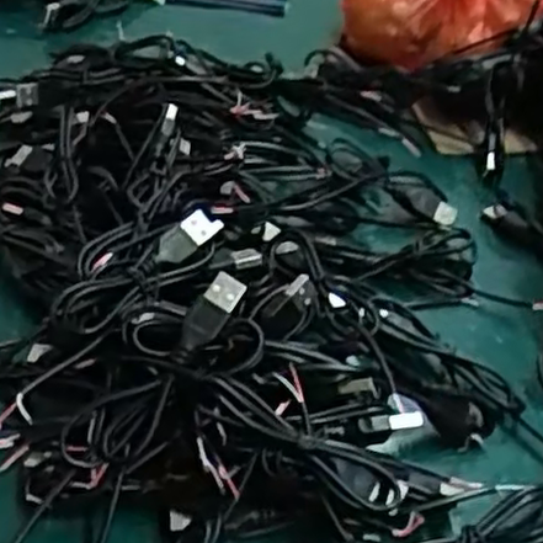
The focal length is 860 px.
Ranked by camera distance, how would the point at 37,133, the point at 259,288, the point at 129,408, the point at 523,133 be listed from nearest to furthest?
the point at 129,408 < the point at 259,288 < the point at 37,133 < the point at 523,133

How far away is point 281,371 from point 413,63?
1.140ft

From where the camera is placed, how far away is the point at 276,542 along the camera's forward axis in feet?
1.05

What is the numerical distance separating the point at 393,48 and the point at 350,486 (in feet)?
1.25

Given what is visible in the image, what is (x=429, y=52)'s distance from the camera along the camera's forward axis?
609 mm

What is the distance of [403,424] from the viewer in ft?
1.09

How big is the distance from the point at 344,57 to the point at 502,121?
127 mm

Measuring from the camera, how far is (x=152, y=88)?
1.592ft

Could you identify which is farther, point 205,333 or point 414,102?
point 414,102

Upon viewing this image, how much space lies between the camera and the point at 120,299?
33.3cm

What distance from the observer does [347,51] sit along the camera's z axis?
2.084 feet

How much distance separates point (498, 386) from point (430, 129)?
0.739 feet

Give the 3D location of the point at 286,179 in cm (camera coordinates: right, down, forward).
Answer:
(0.9, -5.5, 51.1)

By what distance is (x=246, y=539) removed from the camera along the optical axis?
0.32 m

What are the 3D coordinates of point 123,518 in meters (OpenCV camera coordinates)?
(-0.054, 0.090, 0.315)

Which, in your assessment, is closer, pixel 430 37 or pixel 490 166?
pixel 490 166

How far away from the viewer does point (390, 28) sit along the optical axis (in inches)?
23.96

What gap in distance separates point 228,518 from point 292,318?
0.08 m

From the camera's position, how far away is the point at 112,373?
340 millimetres

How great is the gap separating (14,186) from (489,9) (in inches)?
14.24

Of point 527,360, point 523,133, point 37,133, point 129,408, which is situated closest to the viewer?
point 129,408

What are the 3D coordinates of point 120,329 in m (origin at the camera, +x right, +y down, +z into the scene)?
(-0.059, 0.023, 0.336)

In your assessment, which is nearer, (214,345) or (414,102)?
(214,345)
